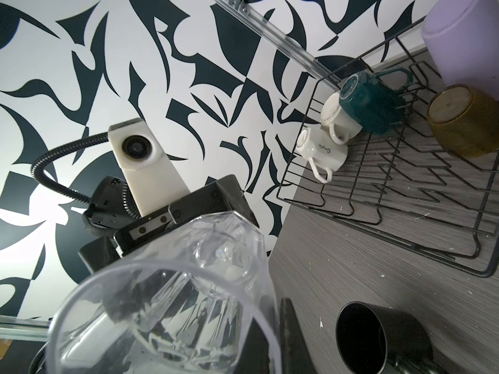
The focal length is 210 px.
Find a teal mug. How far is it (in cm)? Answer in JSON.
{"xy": [373, 104], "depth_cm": 38.1}
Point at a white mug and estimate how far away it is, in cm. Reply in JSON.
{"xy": [326, 155], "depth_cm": 49.1}
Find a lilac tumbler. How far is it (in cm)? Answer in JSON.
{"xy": [484, 55], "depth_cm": 24.1}
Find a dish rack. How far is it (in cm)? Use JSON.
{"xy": [429, 200], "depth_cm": 33.2}
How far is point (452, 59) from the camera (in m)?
0.258
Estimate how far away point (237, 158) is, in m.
0.693
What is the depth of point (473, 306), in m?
0.256
